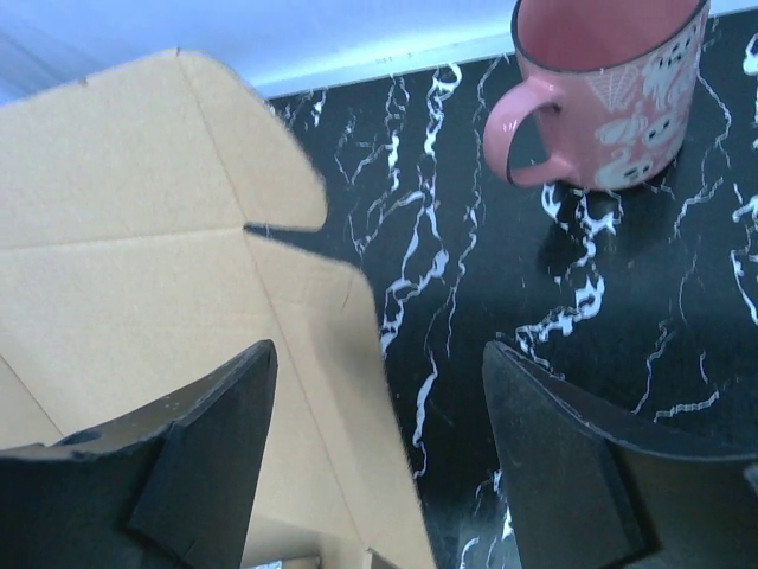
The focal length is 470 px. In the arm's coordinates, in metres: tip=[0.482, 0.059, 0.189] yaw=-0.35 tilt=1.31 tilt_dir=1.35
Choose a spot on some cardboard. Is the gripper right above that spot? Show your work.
Cardboard: at (137, 166)
Spot straight below the gripper: (378, 350)
Gap right in the image ~ -0.070 m
Gap up in the image ~ 0.063 m
Image right, in the arm's axes = (cos(yaw), sin(yaw)) = (cos(-0.35), sin(-0.35)) = (0.939, -0.343)
Image up, in the arm's axes = (-sin(yaw), cos(yaw)) = (0.343, 0.939)
Move = gap right * image right + gap up * image up = -0.070 * (0.939, -0.343) + 0.063 * (0.343, 0.939) = (-0.044, 0.083) m
Goal = tip + move = (0.482, 0.059) + (-0.044, 0.083) = (0.438, 0.142) m
Distance to move = sqrt((-0.044)**2 + 0.083**2) = 0.094 m
Lined up (within 0.02 m)? 0.094 >= 0.02, so no
